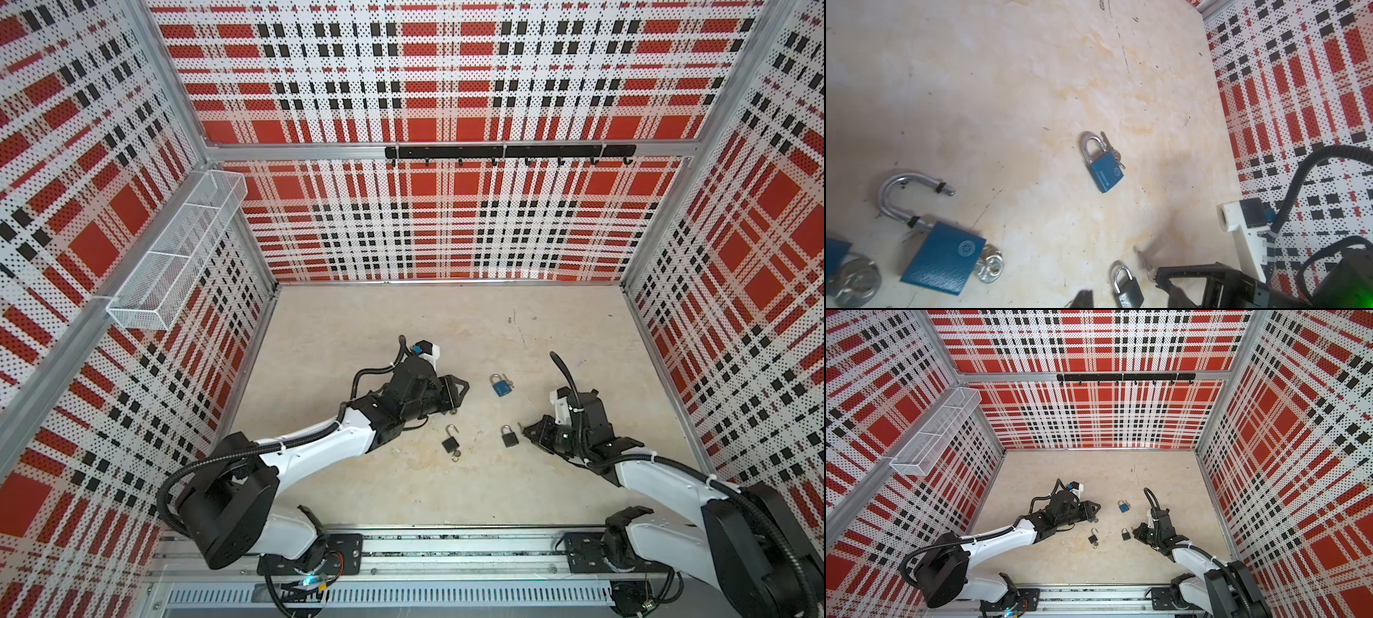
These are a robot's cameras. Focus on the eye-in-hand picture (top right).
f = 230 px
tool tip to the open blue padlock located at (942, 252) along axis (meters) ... 0.057
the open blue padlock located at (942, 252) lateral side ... left
